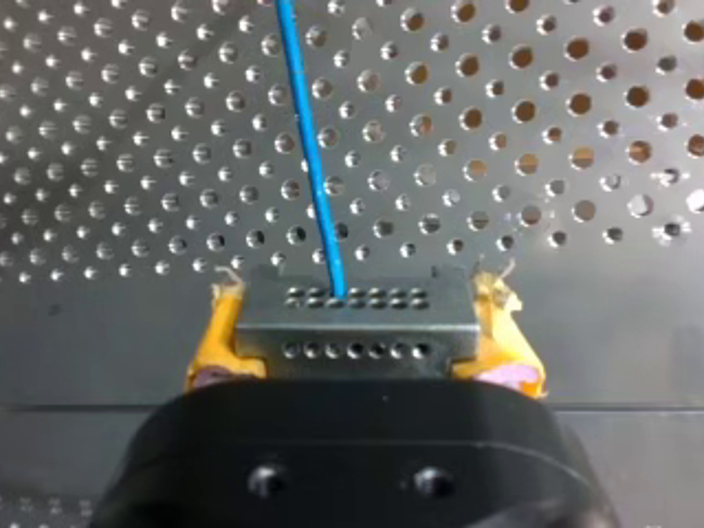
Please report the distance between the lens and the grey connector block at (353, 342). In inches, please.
4.6 inches.

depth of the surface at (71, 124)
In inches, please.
12.3 inches.

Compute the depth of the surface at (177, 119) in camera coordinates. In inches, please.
11.7 inches.

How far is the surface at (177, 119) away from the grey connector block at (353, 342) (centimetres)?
21.3 centimetres.

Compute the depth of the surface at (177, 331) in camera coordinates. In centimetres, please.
31.8 centimetres.

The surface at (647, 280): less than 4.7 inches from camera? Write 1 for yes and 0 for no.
0

